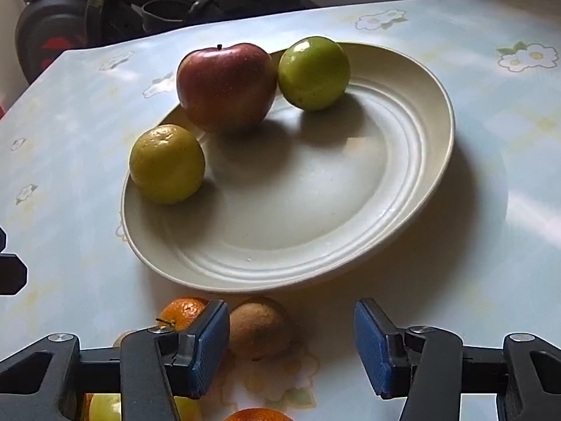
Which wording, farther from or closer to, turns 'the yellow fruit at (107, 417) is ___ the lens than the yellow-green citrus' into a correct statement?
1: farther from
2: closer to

2

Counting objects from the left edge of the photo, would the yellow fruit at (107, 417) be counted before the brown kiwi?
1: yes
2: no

1

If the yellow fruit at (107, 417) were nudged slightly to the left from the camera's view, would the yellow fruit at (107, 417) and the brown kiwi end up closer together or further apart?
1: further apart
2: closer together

1

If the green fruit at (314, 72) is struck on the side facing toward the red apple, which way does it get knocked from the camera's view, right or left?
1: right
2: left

1

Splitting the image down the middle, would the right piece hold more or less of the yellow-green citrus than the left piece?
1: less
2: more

1

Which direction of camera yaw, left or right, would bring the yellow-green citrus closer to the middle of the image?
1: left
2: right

1

